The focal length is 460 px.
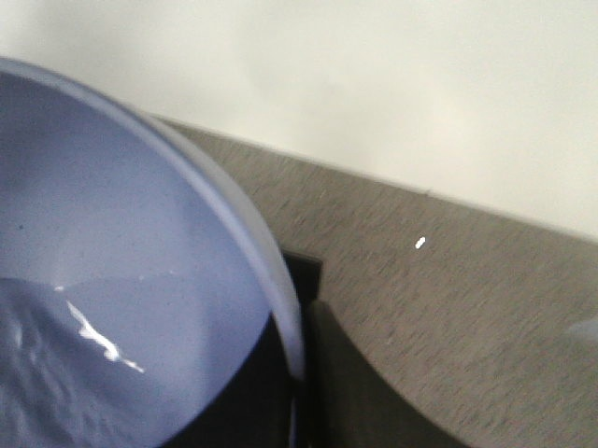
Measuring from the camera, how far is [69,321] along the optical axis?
0.543 ft

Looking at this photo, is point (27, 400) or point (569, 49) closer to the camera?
point (27, 400)

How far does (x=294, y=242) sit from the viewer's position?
419 millimetres

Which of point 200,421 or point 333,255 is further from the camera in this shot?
point 333,255

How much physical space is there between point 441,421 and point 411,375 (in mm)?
41

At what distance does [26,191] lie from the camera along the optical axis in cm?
15.6

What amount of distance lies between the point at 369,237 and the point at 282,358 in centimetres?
36.1

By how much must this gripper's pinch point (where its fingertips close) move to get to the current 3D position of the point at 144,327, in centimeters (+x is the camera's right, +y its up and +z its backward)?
(-5.5, -0.7, -4.0)

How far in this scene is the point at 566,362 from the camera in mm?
430

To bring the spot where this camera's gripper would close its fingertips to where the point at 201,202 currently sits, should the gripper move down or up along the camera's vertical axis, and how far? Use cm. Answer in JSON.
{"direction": "up", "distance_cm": 3.5}

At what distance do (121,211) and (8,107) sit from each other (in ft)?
0.14

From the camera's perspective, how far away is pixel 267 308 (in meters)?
0.13

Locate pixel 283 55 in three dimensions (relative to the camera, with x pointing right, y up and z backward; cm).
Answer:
(-1.5, 12.3, -35.4)

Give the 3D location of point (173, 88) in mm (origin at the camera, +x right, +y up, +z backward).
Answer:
(-112, 109, -398)

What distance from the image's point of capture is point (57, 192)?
15.6cm

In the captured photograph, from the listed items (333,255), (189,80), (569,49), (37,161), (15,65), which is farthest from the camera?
(333,255)

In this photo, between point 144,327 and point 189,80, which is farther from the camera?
point 189,80

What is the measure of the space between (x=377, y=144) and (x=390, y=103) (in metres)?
0.06

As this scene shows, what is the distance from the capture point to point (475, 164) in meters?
0.46

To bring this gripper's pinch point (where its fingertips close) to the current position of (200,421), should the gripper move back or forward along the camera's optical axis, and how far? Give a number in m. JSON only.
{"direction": "back", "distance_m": 0.049}

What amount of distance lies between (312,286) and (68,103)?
0.963ft

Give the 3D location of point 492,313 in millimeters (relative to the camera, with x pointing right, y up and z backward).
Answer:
(180, -94, -435)

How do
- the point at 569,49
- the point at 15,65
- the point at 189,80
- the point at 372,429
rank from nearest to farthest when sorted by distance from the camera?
1. the point at 372,429
2. the point at 15,65
3. the point at 569,49
4. the point at 189,80

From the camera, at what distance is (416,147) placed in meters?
0.44

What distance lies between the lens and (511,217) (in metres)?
0.50

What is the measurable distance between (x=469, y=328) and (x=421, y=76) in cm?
23.0

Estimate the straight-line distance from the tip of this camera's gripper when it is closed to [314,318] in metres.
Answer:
0.01
